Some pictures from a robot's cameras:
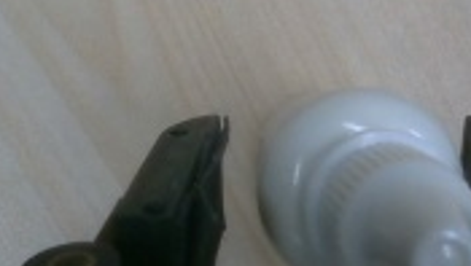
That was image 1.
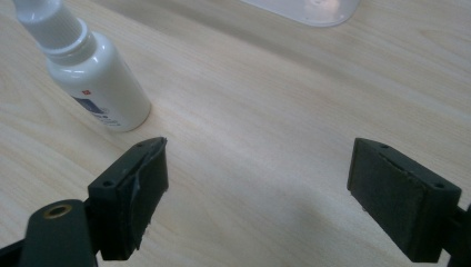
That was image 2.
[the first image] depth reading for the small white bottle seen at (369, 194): 3.1 in.
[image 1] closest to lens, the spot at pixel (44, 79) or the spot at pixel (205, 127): The spot at pixel (205, 127).
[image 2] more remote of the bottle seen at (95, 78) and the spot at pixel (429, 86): The spot at pixel (429, 86).
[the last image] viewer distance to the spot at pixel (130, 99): 5.1 in.
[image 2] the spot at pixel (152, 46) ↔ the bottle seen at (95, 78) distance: 3.1 in.
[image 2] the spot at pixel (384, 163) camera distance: 3.0 in.
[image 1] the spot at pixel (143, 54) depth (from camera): 5.2 in.
